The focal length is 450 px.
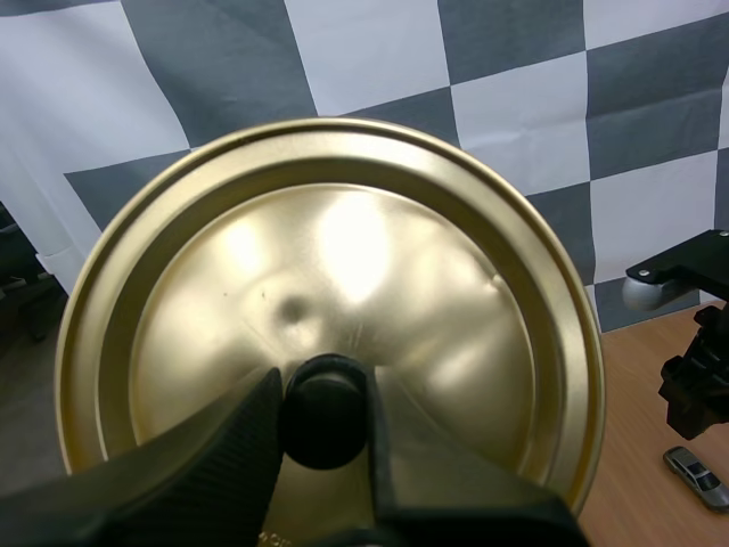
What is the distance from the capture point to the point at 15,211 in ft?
1.658

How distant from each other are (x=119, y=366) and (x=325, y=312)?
72mm

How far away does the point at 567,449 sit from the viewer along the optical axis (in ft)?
0.451

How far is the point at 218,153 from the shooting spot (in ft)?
0.482

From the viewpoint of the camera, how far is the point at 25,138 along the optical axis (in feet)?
1.564

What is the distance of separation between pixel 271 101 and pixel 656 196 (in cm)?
49.8

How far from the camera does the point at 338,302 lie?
0.483 ft

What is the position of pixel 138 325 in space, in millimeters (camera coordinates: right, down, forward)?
(-80, 18, 151)

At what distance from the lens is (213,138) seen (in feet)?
1.641

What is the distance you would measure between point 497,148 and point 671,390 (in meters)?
0.329

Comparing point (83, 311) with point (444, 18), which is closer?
point (83, 311)

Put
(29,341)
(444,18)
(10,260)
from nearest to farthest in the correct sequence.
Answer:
(444,18)
(10,260)
(29,341)

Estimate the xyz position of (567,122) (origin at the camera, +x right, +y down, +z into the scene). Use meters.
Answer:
(0.236, -0.182, 0.533)

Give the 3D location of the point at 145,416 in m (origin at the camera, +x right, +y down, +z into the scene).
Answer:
(-0.077, 0.049, 0.149)

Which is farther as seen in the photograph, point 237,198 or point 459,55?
point 459,55

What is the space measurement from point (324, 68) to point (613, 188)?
15.41 inches

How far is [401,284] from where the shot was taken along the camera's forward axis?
148mm

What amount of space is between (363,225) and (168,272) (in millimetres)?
70

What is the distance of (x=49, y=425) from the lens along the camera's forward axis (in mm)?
1937

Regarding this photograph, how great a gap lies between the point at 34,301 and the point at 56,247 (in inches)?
120.66

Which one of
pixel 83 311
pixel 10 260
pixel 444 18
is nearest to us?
pixel 83 311

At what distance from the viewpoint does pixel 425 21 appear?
47.4 centimetres

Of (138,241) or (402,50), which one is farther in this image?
(402,50)
